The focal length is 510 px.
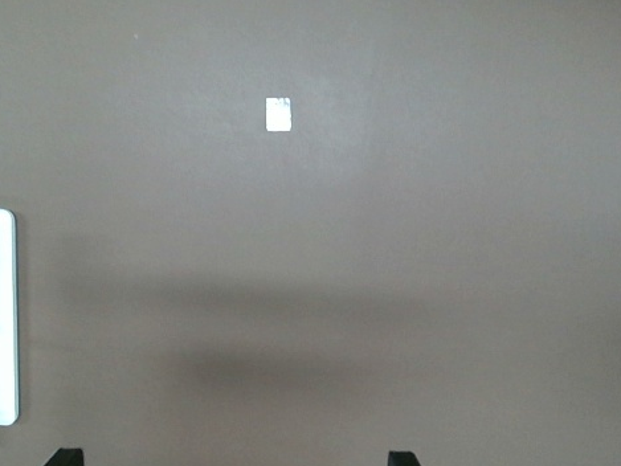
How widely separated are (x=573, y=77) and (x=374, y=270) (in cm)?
27.9

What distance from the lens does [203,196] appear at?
1.756 ft

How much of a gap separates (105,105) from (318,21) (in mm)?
232

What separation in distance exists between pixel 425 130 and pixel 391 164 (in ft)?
0.160

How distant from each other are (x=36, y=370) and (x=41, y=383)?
0.016m

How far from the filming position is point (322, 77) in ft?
1.747

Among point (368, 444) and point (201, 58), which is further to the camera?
point (368, 444)

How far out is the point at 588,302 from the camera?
570mm

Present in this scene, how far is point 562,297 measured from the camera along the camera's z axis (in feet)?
1.864

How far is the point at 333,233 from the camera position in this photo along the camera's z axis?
54.7 centimetres

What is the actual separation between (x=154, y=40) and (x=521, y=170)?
398 millimetres

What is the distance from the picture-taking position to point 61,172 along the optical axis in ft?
1.718

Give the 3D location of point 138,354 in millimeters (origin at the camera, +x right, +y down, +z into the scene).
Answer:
(-190, 134, 545)

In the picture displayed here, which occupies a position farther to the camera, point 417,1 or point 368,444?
point 368,444

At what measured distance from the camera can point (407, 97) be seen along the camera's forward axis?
54.0 centimetres

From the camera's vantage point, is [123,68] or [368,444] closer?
[123,68]

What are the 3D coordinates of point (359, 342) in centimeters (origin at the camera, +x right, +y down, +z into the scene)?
(5.2, 12.0, 55.9)

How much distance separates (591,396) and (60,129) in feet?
2.109

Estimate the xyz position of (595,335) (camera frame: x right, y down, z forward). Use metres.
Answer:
(0.308, 0.113, 0.574)

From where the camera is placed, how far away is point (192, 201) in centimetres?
53.5

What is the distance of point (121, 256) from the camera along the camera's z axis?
0.535 meters
